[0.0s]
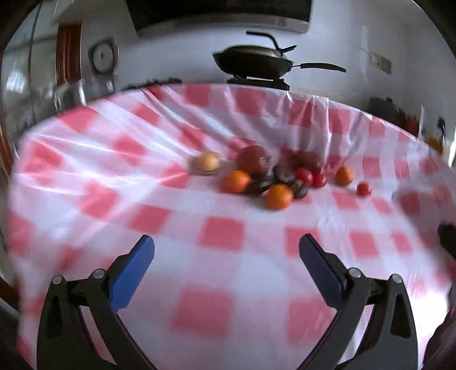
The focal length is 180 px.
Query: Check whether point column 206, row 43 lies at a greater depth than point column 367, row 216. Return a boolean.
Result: true
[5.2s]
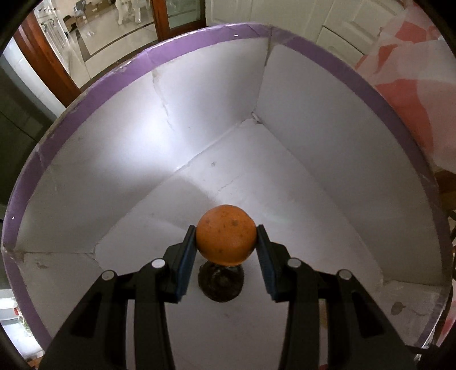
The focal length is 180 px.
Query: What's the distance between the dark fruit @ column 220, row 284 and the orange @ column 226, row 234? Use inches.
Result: 2.0 inches
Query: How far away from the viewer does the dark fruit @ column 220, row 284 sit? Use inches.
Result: 4.6 inches
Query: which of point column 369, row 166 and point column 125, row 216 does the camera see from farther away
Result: point column 125, row 216
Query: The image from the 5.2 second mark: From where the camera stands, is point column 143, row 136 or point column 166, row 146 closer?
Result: point column 143, row 136
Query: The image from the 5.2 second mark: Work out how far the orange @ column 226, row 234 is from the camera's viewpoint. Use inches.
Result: 3.8 inches
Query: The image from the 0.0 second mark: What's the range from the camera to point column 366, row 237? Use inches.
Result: 8.1 inches
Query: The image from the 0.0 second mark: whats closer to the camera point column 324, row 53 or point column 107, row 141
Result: point column 107, row 141
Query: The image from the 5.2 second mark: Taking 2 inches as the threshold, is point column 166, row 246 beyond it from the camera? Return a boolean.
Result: true
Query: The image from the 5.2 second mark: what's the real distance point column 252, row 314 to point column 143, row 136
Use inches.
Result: 7.0 inches
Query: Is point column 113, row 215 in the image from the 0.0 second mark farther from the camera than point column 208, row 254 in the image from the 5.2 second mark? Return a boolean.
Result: true
